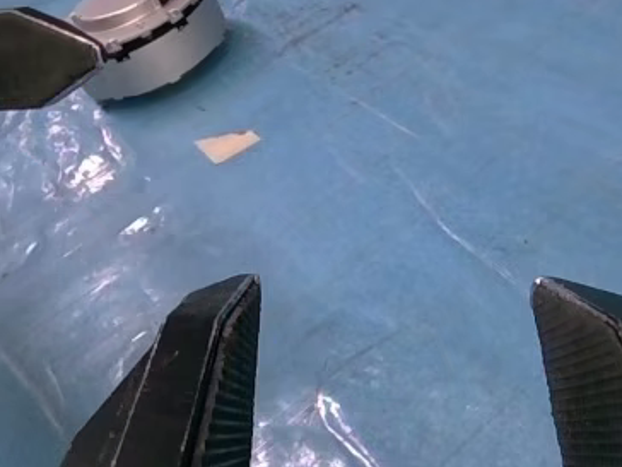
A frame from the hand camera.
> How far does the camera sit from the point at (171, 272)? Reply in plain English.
It's roughly 260 mm from the lens.
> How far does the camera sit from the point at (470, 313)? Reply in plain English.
It's roughly 204 mm from the lens.
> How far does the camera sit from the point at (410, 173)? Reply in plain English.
It's roughly 258 mm from the lens.
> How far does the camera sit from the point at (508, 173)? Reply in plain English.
It's roughly 242 mm from the lens.
